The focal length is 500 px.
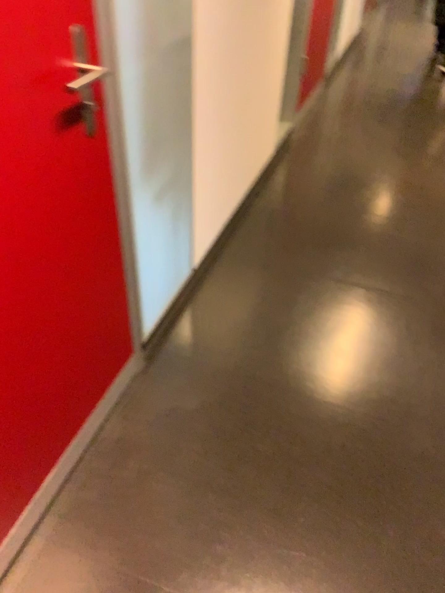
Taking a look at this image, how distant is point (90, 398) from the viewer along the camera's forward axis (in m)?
1.51

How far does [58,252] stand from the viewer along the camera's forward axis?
1.14 meters

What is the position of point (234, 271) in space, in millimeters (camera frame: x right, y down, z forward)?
(57, -87, 2266)

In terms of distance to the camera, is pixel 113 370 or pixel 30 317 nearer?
pixel 30 317

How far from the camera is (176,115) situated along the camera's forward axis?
1592 mm

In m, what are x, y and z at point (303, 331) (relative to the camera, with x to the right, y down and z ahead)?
(0.33, 0.16, 1.98)

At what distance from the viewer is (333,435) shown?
5.32 ft

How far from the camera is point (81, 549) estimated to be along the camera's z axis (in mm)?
1324

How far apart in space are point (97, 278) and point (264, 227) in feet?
4.44

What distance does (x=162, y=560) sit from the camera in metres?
1.31

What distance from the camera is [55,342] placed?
1.23m

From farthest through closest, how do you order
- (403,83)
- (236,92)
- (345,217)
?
(403,83) → (345,217) → (236,92)

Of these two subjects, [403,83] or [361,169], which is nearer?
[361,169]

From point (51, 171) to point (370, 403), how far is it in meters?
1.29

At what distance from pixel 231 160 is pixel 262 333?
848 mm

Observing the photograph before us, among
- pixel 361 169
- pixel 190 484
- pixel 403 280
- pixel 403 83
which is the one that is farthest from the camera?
pixel 403 83

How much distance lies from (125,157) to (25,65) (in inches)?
17.5

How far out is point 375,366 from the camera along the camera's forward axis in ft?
6.11

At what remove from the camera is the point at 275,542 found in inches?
53.5

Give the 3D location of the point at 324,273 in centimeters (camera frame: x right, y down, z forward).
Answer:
(47, -8, 228)

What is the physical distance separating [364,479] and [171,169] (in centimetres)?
116

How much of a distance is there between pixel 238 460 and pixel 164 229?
0.81m

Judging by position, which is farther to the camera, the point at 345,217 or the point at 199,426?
the point at 345,217
